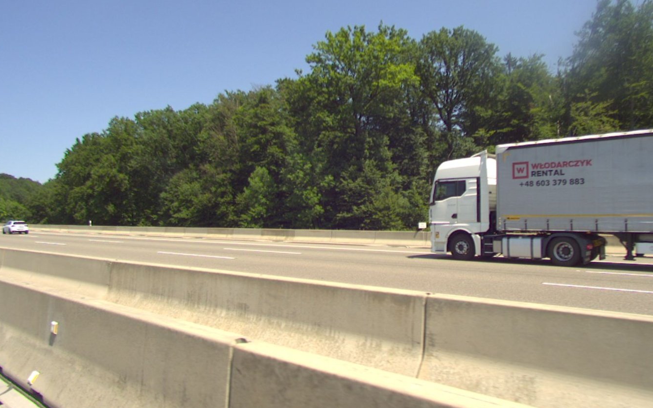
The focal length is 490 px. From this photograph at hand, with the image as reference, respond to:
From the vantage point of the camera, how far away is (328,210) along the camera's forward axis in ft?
221

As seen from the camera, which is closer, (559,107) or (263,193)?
(559,107)

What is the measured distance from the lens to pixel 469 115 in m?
76.9

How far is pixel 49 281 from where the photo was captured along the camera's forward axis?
962cm

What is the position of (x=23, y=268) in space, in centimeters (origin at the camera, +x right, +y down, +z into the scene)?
(-671, 139, 1100)

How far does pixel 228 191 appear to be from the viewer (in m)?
70.7

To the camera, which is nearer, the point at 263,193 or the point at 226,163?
the point at 263,193

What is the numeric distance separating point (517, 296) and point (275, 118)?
6434 cm

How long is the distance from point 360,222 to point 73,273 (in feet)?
166

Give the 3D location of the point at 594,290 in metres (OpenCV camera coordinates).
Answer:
(5.63, 1.76, 10.07)

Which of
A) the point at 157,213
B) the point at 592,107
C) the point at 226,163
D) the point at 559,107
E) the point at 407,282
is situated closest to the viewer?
the point at 407,282

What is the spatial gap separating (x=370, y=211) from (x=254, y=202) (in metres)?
18.4

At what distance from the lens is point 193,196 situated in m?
77.5

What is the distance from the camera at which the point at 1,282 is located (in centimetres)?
1131

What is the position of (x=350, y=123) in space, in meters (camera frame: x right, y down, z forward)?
(2.83, -9.13, 56.90)

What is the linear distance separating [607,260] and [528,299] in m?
7.88

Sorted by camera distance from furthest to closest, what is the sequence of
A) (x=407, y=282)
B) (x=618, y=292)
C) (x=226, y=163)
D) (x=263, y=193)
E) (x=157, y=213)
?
(x=157, y=213) → (x=226, y=163) → (x=263, y=193) → (x=407, y=282) → (x=618, y=292)

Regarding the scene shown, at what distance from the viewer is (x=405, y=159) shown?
69867 millimetres

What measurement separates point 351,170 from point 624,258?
43370 millimetres

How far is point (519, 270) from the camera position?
1434 centimetres

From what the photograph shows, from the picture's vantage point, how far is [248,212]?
6583 centimetres

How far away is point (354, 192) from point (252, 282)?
45994mm

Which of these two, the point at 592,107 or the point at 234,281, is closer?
the point at 234,281
